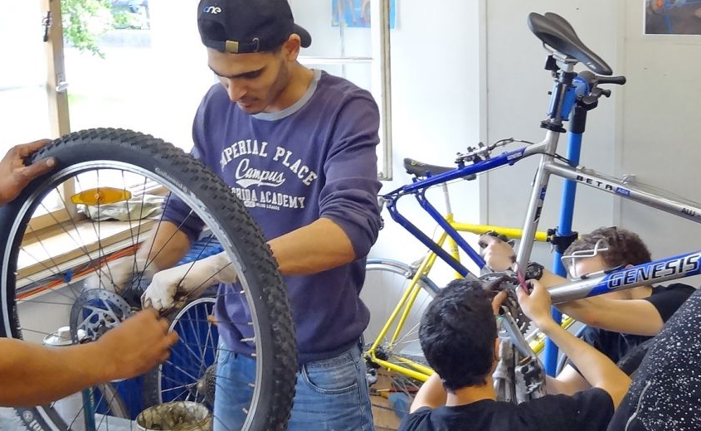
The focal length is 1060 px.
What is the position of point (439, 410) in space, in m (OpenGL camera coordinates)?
(0.16, -0.35, -1.88)

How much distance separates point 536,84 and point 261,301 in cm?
232

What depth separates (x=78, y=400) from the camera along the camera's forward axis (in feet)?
6.46

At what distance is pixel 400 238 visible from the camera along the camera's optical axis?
420 centimetres

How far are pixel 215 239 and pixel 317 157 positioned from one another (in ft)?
0.83

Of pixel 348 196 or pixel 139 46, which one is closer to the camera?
pixel 348 196

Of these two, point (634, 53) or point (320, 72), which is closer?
point (320, 72)

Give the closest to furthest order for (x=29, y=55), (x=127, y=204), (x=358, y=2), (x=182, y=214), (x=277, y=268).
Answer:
(x=277, y=268), (x=182, y=214), (x=127, y=204), (x=29, y=55), (x=358, y=2)

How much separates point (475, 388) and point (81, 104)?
2.16 meters

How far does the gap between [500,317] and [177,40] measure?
5.97ft

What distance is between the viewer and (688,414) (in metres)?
1.52

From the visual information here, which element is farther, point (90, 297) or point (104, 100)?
point (104, 100)

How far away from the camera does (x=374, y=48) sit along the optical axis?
370 cm

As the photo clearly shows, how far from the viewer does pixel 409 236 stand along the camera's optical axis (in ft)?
13.8

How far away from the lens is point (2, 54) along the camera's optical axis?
127 inches

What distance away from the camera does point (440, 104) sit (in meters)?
4.12

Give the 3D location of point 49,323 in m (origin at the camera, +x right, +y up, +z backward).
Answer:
(-0.66, -0.24, -2.35)

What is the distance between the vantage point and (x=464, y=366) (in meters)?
1.86

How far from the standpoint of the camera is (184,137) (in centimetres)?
400

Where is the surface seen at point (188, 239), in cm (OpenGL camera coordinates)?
(-27, -4, -178)

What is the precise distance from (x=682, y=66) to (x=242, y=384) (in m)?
2.08

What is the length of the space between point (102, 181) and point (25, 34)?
1.88 ft

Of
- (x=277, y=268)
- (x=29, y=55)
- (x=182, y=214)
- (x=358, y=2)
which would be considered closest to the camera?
(x=277, y=268)
